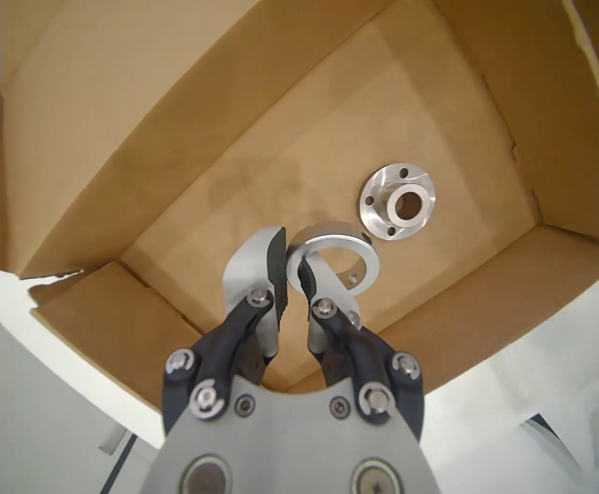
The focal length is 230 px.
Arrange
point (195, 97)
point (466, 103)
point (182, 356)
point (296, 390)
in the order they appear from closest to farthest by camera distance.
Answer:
point (182, 356) < point (195, 97) < point (466, 103) < point (296, 390)

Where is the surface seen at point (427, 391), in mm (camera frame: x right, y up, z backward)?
(94, -98, -149)

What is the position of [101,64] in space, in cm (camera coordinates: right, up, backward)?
(-10.6, 10.3, -11.2)

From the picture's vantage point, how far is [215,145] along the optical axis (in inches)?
5.81

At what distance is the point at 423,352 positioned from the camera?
169 millimetres

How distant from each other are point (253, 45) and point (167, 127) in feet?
0.185

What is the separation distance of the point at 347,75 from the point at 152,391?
25.2cm

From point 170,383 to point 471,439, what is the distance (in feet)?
1.305

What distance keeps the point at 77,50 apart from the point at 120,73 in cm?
8.9

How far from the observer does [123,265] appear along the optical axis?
0.603ft

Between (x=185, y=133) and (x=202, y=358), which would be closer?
(x=202, y=358)

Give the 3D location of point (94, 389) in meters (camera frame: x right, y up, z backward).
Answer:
(-0.224, -0.158, -0.236)

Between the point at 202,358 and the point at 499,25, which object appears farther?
the point at 499,25

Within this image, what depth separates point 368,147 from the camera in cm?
15.6

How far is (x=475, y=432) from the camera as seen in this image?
0.855 feet

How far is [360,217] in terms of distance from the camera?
16.9 centimetres

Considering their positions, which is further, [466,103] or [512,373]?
[512,373]

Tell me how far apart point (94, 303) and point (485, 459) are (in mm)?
519

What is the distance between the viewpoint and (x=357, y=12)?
0.120 meters

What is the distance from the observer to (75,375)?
0.231m

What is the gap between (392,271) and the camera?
0.185 metres

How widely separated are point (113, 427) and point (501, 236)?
728 millimetres

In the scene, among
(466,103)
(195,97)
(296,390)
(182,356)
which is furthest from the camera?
(296,390)
